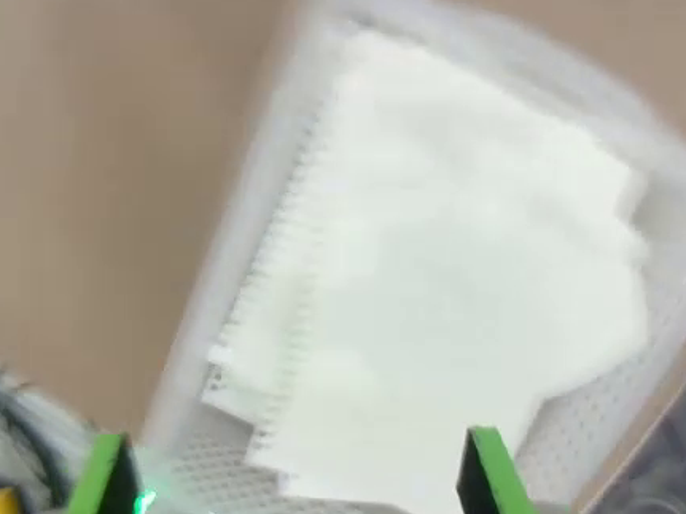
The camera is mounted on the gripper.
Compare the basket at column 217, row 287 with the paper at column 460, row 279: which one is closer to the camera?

the basket

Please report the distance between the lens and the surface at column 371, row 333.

31.9 centimeters

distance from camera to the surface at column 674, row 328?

24.4 centimeters

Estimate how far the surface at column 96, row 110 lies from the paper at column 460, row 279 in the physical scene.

23.3 centimeters

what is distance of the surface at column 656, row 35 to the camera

27.8 centimeters

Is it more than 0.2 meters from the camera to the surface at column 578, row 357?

yes

